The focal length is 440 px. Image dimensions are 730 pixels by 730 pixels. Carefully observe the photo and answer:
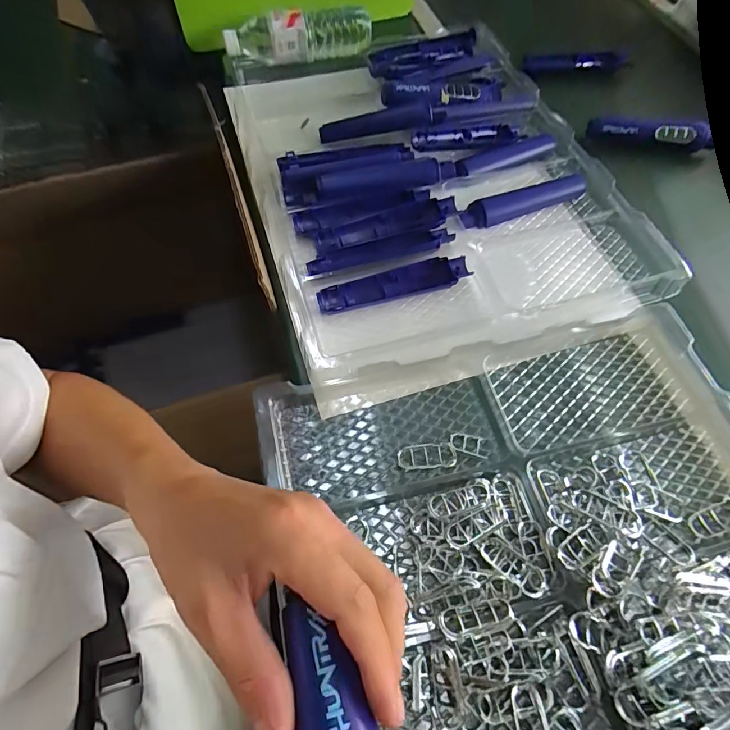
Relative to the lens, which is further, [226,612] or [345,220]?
[345,220]

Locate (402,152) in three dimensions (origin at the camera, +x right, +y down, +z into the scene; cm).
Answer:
(4.7, -26.7, 55.0)

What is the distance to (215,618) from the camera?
0.193 metres

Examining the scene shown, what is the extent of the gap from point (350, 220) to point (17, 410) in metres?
0.366

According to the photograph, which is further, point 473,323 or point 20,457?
point 473,323

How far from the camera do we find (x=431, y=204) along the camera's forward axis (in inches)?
20.37

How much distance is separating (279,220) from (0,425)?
0.329 meters

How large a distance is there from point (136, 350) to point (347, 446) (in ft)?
2.362

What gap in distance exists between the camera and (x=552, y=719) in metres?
0.299

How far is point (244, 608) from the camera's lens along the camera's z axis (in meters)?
0.193

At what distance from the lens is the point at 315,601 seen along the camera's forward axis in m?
0.187

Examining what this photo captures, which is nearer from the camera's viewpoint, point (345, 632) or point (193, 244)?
point (345, 632)

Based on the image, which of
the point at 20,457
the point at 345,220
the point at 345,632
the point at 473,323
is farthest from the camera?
the point at 345,220

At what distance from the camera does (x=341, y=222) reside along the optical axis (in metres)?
0.509

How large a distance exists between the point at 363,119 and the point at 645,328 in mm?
438

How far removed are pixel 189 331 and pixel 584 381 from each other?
0.766 m

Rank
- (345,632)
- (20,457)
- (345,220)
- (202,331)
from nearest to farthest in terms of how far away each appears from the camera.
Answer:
(345,632) < (20,457) < (345,220) < (202,331)

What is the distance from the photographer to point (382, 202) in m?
0.519

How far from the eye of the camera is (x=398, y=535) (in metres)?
0.363

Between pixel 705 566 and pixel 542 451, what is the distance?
13.8cm

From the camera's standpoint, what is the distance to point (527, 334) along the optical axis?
43.7cm

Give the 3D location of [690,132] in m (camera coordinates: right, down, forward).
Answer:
(0.446, -0.319, 0.600)

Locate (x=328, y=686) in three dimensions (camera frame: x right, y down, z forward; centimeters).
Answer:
(-1.5, 13.2, 18.0)
